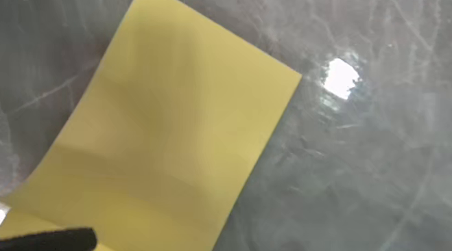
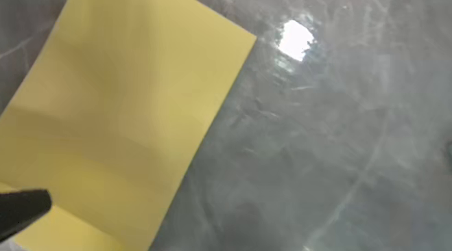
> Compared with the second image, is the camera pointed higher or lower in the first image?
higher
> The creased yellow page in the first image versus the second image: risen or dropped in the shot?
dropped
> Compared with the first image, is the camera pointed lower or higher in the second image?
lower
